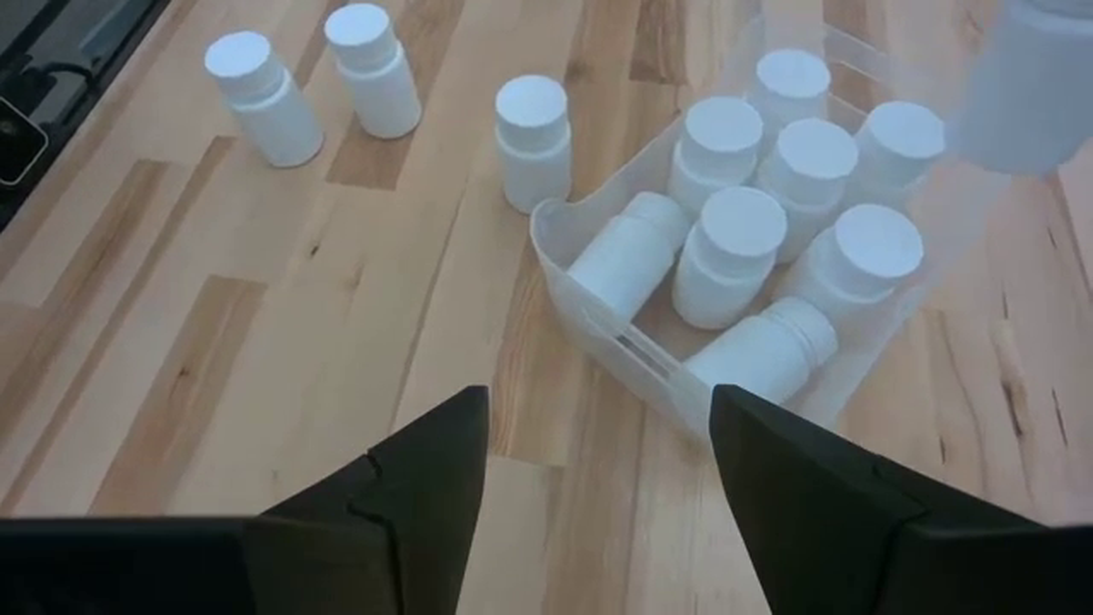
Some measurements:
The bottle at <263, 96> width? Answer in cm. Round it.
4cm
